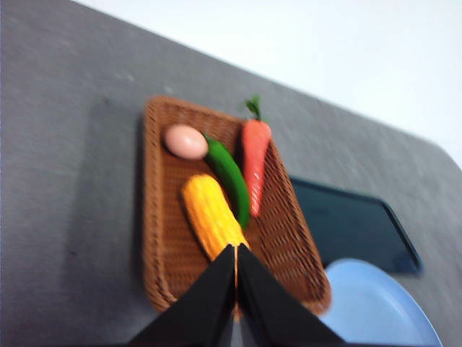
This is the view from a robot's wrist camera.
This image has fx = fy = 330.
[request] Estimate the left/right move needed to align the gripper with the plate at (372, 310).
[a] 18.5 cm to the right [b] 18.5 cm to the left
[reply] a
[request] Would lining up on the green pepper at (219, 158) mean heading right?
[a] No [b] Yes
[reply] a
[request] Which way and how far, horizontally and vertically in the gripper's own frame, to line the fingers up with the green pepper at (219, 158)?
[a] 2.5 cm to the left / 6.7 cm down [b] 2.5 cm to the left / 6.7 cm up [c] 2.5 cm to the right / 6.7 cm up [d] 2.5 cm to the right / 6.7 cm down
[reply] a
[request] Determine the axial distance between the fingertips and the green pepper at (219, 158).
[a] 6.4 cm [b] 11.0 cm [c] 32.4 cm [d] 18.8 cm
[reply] c
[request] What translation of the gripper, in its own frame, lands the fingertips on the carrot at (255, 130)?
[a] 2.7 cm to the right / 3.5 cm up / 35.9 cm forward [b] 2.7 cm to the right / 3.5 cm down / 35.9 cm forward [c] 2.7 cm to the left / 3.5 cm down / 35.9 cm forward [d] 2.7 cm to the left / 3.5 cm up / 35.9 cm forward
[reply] b
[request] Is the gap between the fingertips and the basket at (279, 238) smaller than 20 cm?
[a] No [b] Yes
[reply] a
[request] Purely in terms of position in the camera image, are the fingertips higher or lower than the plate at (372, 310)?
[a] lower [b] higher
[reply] b
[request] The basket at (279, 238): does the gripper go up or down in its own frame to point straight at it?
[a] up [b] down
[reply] b
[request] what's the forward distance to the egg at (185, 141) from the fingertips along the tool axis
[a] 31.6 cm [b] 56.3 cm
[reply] a
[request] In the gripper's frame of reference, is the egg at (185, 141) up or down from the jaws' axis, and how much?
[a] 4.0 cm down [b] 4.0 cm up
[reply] a
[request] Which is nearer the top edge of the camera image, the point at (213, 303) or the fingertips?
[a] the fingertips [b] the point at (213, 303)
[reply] a
